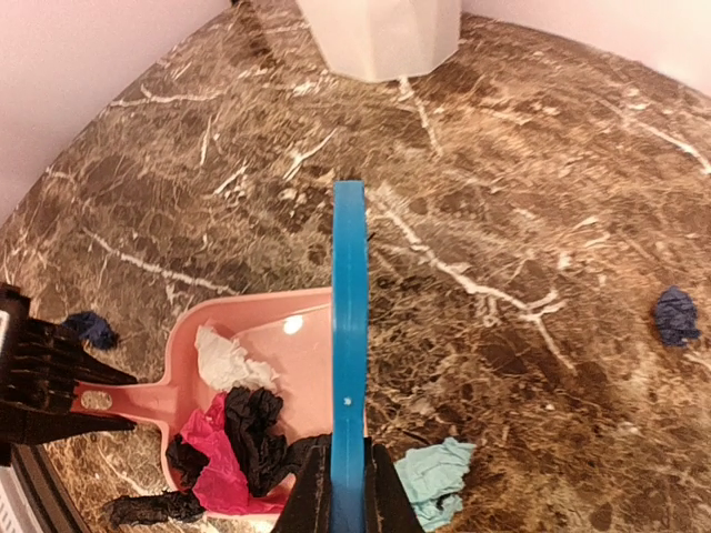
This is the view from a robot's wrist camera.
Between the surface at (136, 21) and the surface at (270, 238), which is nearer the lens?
surface at (270, 238)
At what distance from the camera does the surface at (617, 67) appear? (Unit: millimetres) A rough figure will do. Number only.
318
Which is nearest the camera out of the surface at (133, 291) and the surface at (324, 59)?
surface at (133, 291)
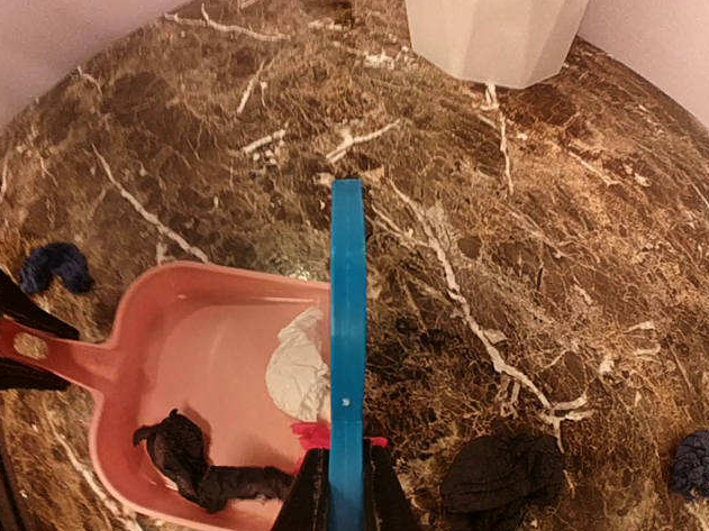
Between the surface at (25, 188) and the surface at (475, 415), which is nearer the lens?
surface at (475, 415)
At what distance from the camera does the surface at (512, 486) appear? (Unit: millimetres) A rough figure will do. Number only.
153
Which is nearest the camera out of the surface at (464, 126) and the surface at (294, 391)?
surface at (294, 391)
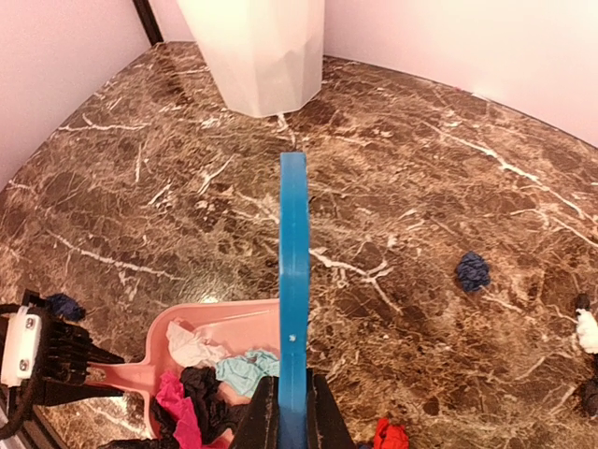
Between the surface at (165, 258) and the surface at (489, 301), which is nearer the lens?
surface at (489, 301)
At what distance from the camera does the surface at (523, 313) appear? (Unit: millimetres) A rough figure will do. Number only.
257
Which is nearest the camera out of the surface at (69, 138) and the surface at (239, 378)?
surface at (239, 378)
